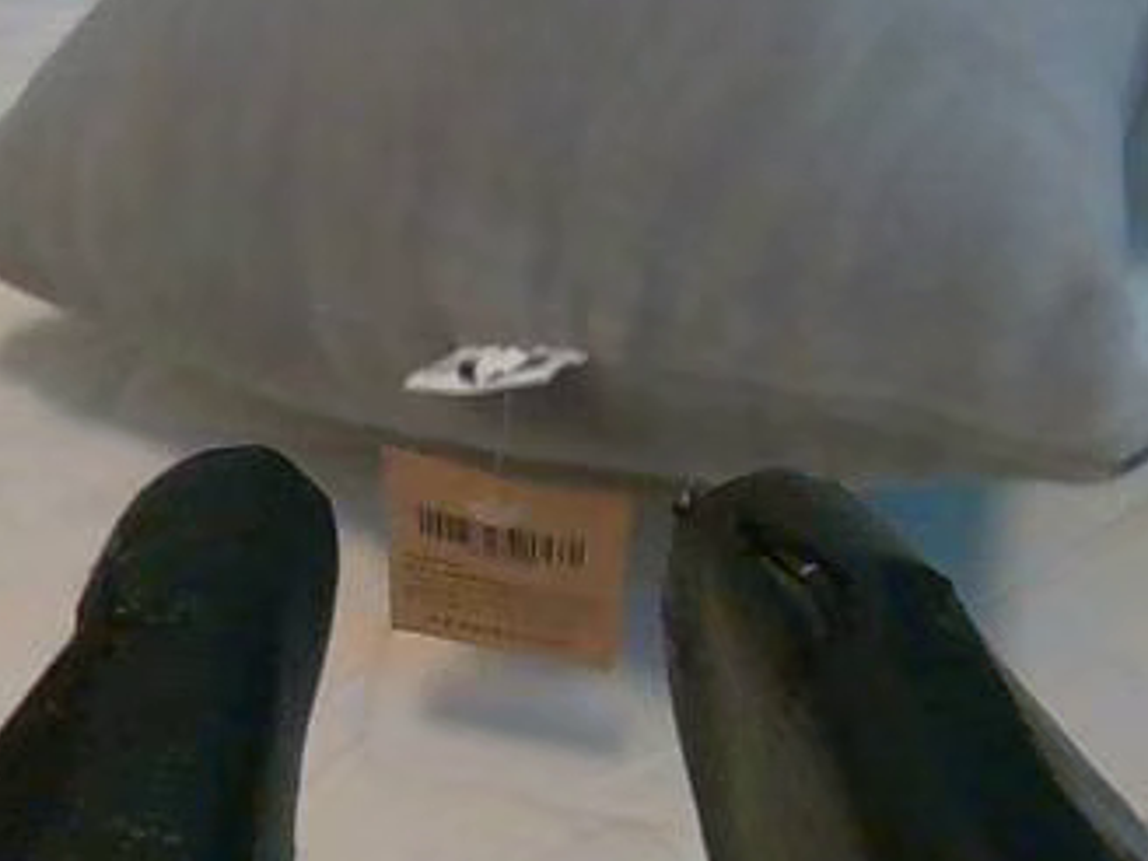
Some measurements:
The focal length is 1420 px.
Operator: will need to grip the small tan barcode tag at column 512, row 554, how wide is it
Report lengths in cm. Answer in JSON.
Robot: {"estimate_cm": 4.4}
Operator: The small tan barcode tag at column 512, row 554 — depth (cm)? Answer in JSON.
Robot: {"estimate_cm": 25.6}
